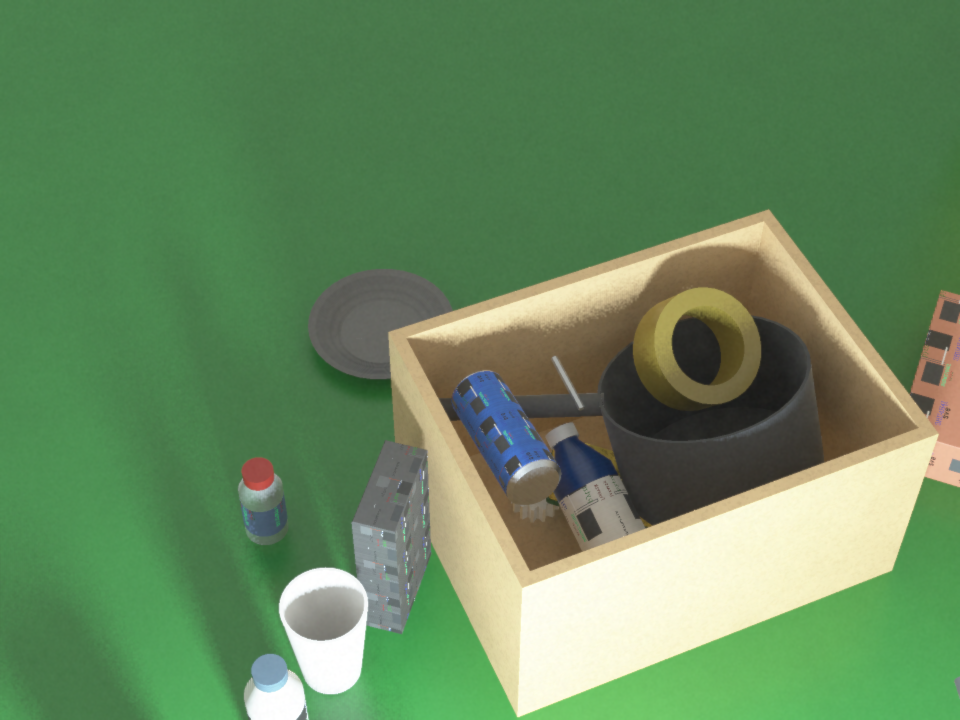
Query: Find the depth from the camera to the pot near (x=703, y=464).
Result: The pot near (x=703, y=464) appears at a camera distance of 1.52 m.
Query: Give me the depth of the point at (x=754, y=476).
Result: The camera sees the point at (x=754, y=476) at a depth of 1.53 m.
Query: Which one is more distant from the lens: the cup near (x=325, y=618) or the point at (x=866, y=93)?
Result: Comparing how far the cup near (x=325, y=618) and the point at (x=866, y=93) are from the camera, the farther is the point at (x=866, y=93).
